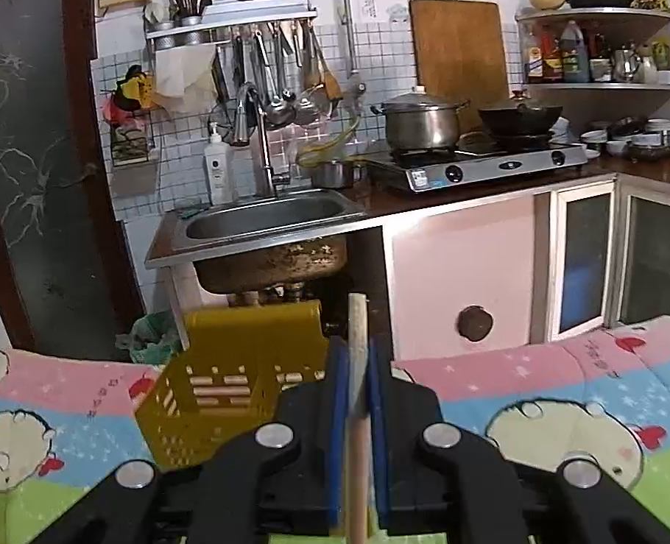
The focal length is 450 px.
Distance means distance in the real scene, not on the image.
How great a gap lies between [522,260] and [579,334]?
0.441 metres

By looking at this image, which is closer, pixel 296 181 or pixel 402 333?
pixel 402 333

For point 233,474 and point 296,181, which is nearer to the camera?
point 233,474

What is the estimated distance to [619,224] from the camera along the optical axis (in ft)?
4.558

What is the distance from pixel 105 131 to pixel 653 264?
1.988 meters

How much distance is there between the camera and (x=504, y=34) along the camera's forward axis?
167.5 centimetres

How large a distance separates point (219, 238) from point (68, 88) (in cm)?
88.5

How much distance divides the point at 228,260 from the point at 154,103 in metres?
0.598

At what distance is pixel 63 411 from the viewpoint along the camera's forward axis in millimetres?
470

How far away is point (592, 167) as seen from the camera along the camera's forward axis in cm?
144.6

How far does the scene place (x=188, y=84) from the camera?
128.9 centimetres

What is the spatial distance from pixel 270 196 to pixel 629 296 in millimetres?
1372

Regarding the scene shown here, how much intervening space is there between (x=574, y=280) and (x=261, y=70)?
1.314 meters

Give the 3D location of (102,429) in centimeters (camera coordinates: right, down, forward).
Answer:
(-25.9, 18.1, 44.0)

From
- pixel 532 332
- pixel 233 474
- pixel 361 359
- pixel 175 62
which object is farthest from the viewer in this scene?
pixel 532 332

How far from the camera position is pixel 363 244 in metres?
1.277

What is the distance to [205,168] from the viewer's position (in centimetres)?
152.7

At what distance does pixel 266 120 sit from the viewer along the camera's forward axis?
1447 millimetres

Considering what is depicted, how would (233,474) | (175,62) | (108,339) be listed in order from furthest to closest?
1. (108,339)
2. (175,62)
3. (233,474)

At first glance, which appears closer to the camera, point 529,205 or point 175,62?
point 175,62

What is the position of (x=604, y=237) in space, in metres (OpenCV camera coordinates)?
(0.970, -0.107, 1.427)

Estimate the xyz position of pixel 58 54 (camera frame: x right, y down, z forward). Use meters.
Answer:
(-1.009, -0.748, 1.271)

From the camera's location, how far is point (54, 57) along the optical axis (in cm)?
127.0
